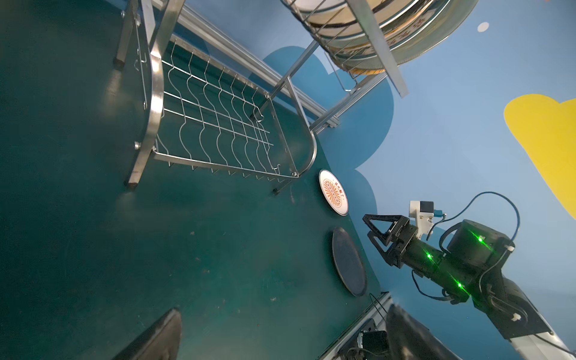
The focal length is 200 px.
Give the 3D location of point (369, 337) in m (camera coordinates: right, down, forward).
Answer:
(0.201, 0.319, 0.478)

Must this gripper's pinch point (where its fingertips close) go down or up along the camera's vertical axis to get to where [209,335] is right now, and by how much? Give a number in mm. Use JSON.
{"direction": "down", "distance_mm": 131}

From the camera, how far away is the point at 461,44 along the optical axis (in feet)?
2.088

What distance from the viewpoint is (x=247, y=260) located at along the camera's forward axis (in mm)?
367

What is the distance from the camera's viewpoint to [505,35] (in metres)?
0.581

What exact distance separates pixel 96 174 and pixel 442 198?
879 millimetres

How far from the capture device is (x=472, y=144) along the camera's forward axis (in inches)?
24.74

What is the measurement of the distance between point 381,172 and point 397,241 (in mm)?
451

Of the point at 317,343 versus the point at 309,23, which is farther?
the point at 317,343

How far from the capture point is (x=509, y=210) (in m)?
0.584

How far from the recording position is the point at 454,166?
2.147 ft

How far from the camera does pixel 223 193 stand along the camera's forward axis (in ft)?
1.275

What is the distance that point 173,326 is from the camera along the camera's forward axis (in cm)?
8.3

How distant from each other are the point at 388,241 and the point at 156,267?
399 millimetres

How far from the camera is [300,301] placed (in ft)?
1.379

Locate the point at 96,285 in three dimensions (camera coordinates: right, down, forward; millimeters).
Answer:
(-206, 93, 219)

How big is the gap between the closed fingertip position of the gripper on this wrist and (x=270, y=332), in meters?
0.301

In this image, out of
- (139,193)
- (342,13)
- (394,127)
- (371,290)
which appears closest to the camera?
(342,13)

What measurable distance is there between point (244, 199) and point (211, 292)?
0.579 feet

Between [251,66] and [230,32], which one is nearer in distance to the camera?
[230,32]

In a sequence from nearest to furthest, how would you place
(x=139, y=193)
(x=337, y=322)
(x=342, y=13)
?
(x=342, y=13)
(x=139, y=193)
(x=337, y=322)

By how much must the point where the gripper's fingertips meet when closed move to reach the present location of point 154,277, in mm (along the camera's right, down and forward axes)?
(-168, 50, 164)

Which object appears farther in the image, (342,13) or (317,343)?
(317,343)

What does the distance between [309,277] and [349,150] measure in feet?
1.871

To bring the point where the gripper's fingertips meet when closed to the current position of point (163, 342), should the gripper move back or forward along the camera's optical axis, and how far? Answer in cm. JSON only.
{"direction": "back", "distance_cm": 2.0}

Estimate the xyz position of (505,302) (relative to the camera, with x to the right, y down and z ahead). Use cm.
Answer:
(34.9, 16.0, 31.7)

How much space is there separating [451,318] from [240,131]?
828 millimetres
